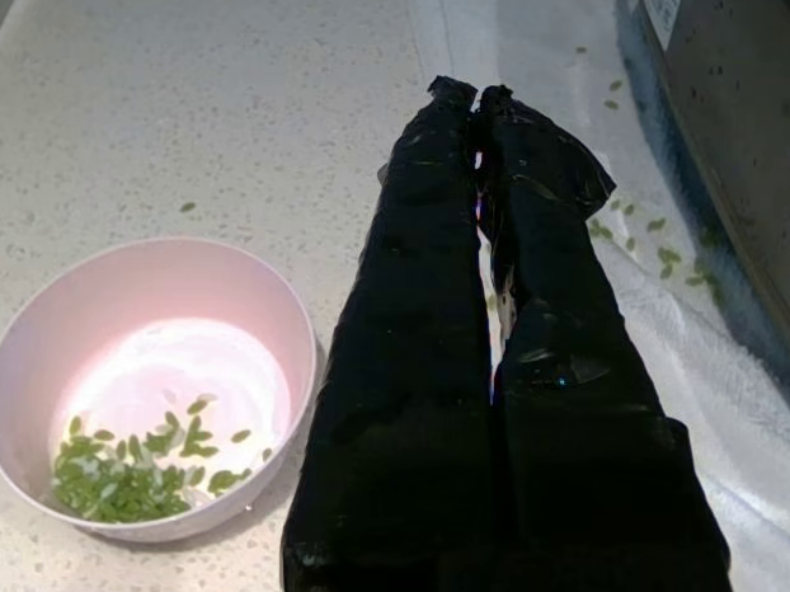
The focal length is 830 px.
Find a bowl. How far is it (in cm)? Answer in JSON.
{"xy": [164, 330], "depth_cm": 35.1}
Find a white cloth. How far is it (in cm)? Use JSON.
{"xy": [515, 0], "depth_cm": 52.0}
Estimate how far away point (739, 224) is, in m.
0.336
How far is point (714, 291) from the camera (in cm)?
37.1
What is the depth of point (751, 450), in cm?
32.1
